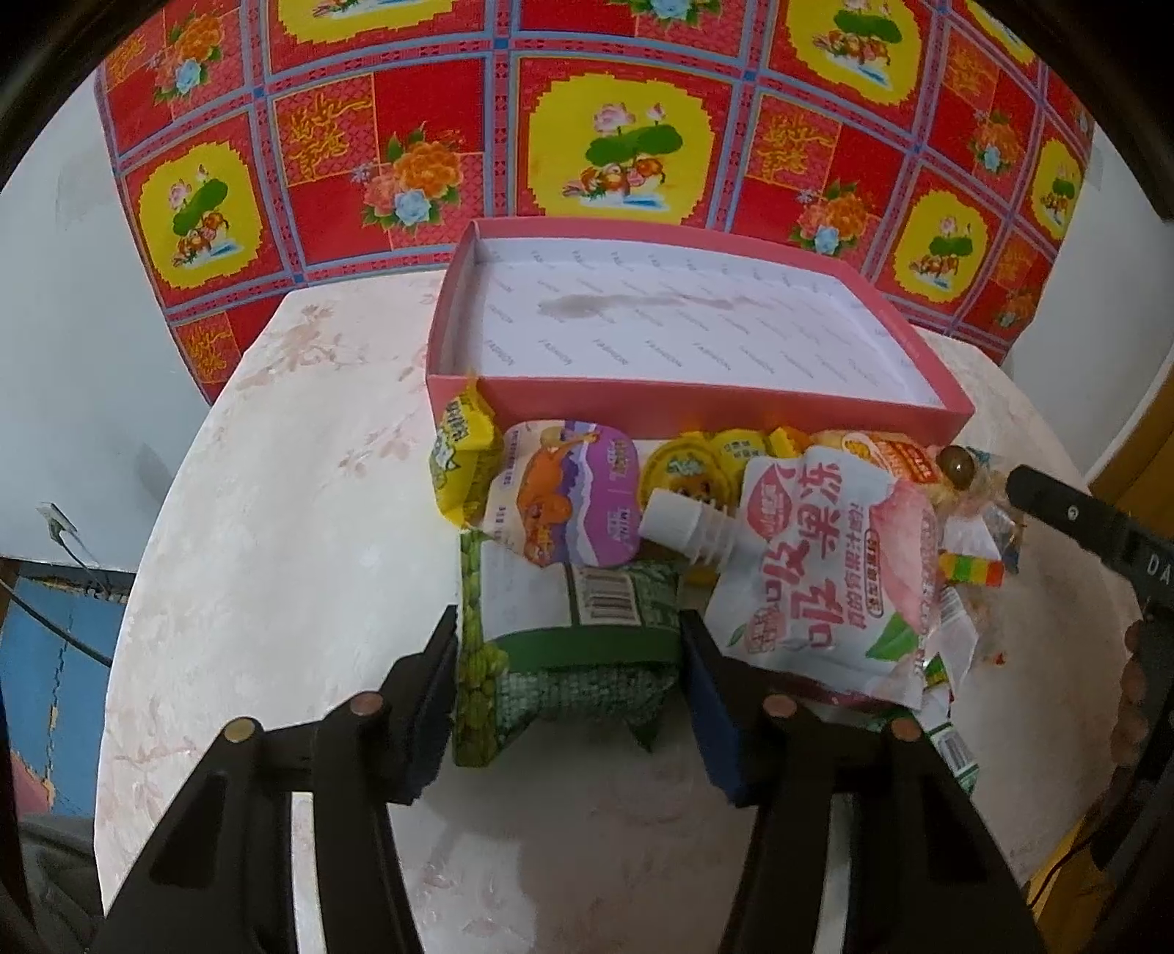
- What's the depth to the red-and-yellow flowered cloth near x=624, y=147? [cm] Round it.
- 21 centimeters
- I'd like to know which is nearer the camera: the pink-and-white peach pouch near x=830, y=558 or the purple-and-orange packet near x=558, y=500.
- the pink-and-white peach pouch
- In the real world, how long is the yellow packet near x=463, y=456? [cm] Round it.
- 4 centimeters
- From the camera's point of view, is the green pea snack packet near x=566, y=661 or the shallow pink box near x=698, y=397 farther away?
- the shallow pink box
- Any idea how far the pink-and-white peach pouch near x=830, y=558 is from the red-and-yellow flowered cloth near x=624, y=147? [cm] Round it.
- 26 centimeters
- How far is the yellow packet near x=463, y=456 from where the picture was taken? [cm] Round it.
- 13 centimeters
